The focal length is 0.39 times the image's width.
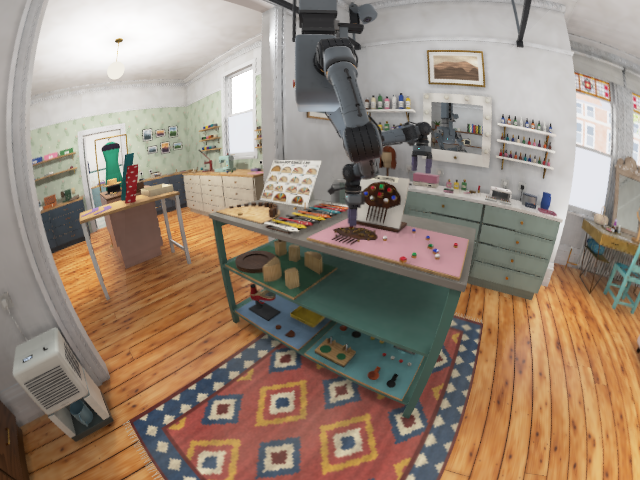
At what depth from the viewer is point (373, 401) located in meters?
1.081

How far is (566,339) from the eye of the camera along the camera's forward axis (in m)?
1.157

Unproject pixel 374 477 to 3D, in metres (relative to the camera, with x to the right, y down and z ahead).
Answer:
(0.228, 0.995, 0.686)

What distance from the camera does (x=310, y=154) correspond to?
2.222 meters

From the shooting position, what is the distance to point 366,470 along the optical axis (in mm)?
723

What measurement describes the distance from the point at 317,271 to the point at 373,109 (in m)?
2.003

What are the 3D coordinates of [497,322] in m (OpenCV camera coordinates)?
(1.389, 0.646, 1.528)

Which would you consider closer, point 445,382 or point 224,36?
point 445,382

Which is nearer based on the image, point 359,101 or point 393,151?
point 359,101

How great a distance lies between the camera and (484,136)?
74.75 inches

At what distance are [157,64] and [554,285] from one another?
685.2 cm

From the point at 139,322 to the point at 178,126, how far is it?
5080 mm

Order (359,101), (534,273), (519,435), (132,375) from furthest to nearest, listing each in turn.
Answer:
(534,273) → (132,375) → (519,435) → (359,101)

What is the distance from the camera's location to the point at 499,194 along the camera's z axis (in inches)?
75.63

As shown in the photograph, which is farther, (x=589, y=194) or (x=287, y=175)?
(x=589, y=194)

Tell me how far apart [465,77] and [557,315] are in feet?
7.916

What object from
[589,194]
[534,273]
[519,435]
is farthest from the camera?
[589,194]

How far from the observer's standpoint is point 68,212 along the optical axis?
2.859 m

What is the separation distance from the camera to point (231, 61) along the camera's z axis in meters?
3.552

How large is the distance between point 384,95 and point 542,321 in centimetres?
274.1

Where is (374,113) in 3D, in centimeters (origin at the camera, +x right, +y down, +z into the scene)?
(61.9, -143.7, 253.2)

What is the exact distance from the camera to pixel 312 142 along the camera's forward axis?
86.80 inches

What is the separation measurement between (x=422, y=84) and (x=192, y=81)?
505.9 centimetres
